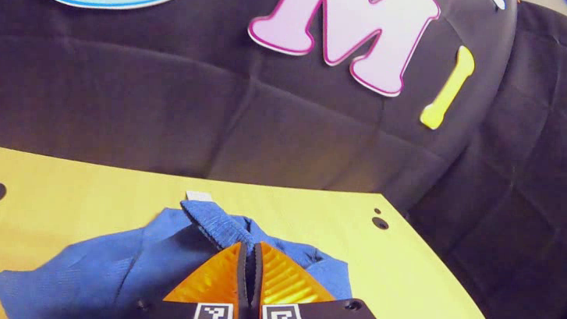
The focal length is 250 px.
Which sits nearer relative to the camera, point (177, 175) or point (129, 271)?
point (129, 271)

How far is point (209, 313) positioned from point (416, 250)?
2.000 ft

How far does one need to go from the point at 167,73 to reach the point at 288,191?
0.384 m

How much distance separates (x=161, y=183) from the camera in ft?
1.404

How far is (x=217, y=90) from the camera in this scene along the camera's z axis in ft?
1.263

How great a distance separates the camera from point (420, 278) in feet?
1.395

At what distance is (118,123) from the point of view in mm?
360

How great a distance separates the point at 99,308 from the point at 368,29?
61.3cm

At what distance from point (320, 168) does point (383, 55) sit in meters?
0.315

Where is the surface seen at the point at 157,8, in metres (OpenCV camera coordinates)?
(-0.172, -0.250, 0.262)

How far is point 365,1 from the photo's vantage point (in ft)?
1.137

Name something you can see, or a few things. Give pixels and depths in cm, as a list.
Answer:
- desk (77,193): 30.8 cm

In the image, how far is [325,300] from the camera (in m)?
0.085

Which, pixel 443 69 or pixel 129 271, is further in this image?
pixel 443 69

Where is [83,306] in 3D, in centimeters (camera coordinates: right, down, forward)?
(-20.3, 18.2, 15.2)

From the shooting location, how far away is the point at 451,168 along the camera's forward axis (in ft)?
2.677

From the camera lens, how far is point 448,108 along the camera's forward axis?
1.995ft

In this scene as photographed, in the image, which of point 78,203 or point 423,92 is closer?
point 78,203
